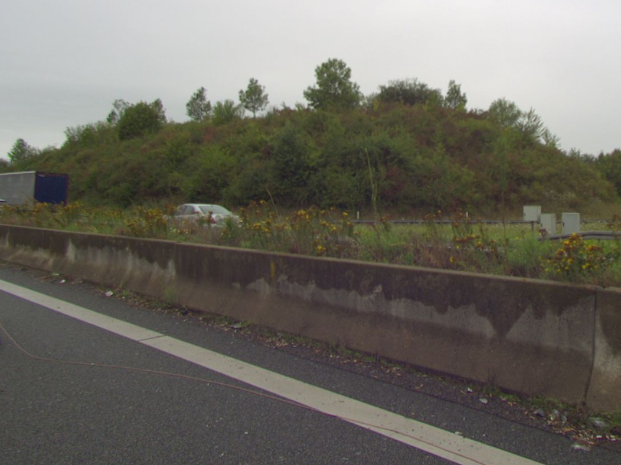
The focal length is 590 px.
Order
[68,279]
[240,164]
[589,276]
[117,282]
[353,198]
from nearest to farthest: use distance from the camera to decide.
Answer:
[589,276] < [117,282] < [68,279] < [353,198] < [240,164]

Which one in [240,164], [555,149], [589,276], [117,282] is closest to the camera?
[589,276]

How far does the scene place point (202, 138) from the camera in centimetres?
7659

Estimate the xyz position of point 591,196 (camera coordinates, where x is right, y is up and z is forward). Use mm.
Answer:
(32707, 3956, 65579)

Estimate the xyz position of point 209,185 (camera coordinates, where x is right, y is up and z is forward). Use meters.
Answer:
(-10.16, 4.76, 61.51)

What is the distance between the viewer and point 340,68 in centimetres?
7596

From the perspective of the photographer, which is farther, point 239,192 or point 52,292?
point 239,192

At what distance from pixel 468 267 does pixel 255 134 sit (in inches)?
2388

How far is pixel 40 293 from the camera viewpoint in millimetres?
9887

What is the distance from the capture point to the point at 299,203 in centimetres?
5696

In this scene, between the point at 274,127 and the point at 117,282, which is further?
the point at 274,127

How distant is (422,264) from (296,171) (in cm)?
5233

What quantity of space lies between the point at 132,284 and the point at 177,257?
123cm

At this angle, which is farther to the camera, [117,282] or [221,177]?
[221,177]

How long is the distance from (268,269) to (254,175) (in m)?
52.6

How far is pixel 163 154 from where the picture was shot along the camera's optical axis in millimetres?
74377

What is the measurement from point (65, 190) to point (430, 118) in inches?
1542

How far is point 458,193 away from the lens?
56.5m

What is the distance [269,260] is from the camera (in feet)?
21.8

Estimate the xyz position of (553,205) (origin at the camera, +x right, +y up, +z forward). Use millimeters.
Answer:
(25871, 2694, 60388)

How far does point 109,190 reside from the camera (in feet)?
248

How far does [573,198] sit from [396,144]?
2076 cm

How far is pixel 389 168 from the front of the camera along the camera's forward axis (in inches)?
2270
